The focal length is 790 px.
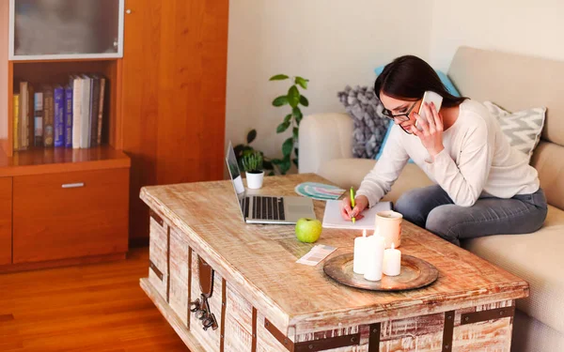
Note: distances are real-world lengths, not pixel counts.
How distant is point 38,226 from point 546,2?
7.74 ft

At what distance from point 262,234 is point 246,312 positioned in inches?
12.3

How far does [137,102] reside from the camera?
329cm

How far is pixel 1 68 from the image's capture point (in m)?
3.31

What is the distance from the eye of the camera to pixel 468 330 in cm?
200

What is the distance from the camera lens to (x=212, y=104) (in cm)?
343

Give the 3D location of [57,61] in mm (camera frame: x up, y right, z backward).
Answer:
(487, -952, -3363)

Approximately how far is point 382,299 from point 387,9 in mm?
2635

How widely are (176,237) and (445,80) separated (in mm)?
1650

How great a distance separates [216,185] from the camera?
9.30 feet

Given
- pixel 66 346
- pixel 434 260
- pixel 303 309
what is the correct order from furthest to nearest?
pixel 66 346
pixel 434 260
pixel 303 309

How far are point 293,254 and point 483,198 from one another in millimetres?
806

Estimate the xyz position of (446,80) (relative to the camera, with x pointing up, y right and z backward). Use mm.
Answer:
(440, 752, -3633)

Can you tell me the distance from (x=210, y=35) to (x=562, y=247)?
170 centimetres

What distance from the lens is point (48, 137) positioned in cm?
336

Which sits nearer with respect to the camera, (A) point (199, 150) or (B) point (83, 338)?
(B) point (83, 338)

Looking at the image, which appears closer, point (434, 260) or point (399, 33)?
point (434, 260)

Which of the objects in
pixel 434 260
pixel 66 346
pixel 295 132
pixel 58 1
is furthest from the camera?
pixel 295 132

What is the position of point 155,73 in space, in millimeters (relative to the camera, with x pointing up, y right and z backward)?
(427, -527, -3299)

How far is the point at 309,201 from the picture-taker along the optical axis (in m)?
2.65

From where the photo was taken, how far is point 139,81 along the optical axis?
3.28 meters

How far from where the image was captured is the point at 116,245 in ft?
10.8

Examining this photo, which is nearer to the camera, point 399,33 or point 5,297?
point 5,297
